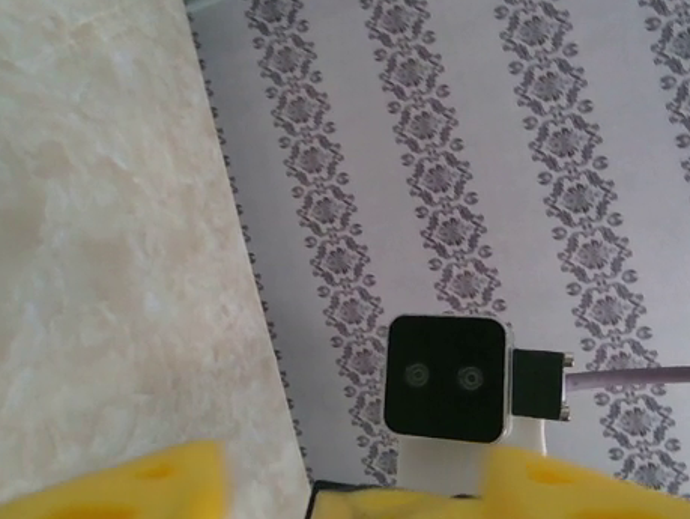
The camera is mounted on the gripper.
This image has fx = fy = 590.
- Please tell me the depth of pixel (33, 403) as seen from the camera.
- 12.5 inches.
- How far from pixel (54, 154) is pixel (345, 452)?
- 18.4 inches.
- Is it the case that pixel (345, 452) is closer to the camera than pixel (54, 154)? (yes/no)
- No.
